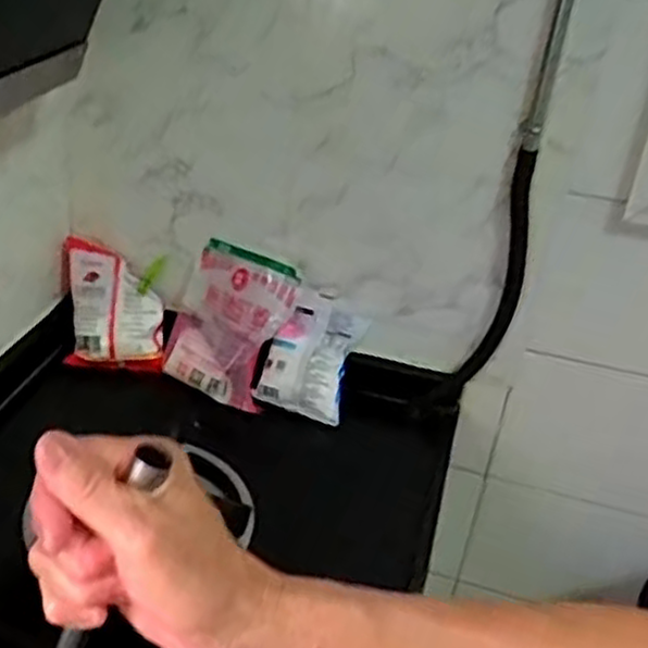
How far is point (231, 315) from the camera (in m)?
1.072
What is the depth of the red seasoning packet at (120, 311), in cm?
114.4
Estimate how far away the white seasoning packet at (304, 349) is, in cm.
107.5
